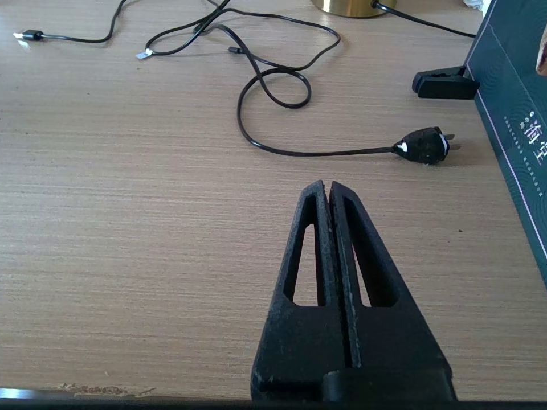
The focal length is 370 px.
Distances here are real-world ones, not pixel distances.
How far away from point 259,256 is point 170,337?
0.279ft

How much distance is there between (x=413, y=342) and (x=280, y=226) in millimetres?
234

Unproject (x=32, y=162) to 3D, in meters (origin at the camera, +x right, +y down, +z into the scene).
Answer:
(-0.220, -0.039, 0.348)

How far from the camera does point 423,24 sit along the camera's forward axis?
0.49 metres

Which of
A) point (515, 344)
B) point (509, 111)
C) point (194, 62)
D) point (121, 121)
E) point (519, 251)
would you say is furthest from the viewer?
point (194, 62)

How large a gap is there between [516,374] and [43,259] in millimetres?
350

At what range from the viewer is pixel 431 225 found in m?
0.30

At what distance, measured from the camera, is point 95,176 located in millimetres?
337

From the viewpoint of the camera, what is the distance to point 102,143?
1.185ft

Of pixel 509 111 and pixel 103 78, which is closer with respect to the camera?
pixel 509 111

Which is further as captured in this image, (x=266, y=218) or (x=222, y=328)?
(x=266, y=218)

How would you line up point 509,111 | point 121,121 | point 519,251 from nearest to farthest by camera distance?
point 519,251
point 509,111
point 121,121

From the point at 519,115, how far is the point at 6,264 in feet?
1.44

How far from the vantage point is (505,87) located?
34.0 centimetres

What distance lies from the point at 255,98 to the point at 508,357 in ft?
1.08

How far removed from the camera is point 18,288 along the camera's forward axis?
27.6 centimetres

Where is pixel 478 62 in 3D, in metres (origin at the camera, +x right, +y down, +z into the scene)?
(0.230, -0.159, 0.393)

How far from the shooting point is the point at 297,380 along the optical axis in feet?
0.22

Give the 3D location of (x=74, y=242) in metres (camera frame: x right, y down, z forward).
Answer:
(-0.156, 0.029, 0.297)

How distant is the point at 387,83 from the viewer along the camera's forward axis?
41.7cm

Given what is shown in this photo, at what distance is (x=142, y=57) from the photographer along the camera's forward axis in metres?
0.44

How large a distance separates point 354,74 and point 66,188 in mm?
324

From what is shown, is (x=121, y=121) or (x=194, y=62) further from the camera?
(x=194, y=62)
